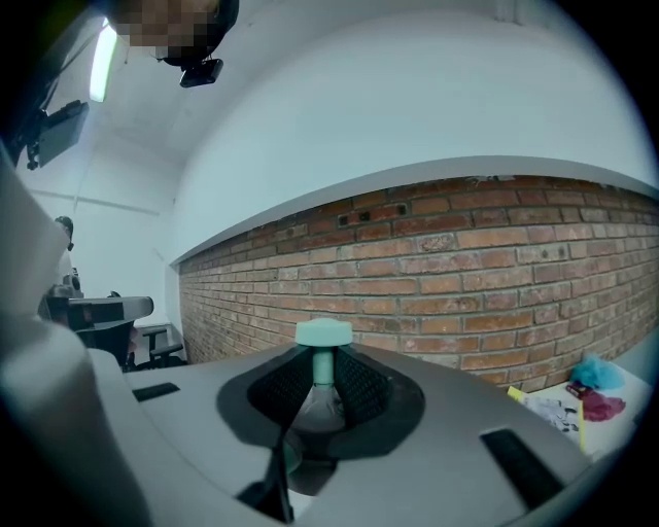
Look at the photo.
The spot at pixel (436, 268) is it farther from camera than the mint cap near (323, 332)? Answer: Yep.
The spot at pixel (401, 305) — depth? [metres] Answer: 0.416 meters.
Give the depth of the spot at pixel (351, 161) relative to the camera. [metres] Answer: 0.360 meters.
